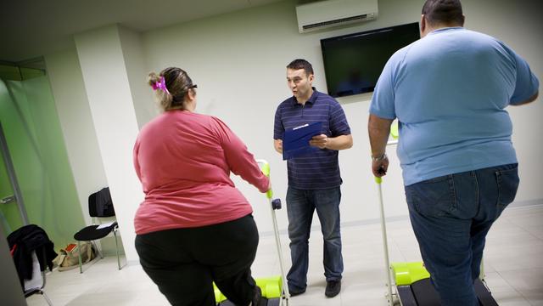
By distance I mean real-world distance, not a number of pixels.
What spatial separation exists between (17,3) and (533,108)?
4.63 metres

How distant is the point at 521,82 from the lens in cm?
119

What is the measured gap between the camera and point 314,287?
2.38 metres

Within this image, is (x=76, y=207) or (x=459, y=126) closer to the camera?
(x=459, y=126)

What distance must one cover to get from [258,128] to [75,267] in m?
2.72

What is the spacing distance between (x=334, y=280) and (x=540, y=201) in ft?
8.33

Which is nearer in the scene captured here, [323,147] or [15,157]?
[323,147]

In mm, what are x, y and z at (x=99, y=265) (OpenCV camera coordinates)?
(-2012, 1316, 3668)

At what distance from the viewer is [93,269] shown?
359 centimetres

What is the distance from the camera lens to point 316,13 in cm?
302

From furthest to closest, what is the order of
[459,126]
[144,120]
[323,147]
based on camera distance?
1. [144,120]
2. [323,147]
3. [459,126]

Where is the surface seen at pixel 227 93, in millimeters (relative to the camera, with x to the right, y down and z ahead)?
(-488, -668, 3496)

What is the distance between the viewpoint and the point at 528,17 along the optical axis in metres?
3.01

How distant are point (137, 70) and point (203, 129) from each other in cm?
248

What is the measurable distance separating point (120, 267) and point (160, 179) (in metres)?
2.77

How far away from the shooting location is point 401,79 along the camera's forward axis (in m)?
1.14

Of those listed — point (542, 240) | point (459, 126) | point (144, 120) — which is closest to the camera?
point (459, 126)

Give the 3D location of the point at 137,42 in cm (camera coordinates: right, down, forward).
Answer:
(-148, -121, 345)

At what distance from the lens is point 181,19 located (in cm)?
328

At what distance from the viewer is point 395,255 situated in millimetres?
2719

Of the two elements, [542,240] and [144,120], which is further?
[144,120]

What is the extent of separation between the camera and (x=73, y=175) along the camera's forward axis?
3953mm

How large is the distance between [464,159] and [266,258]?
2350 mm
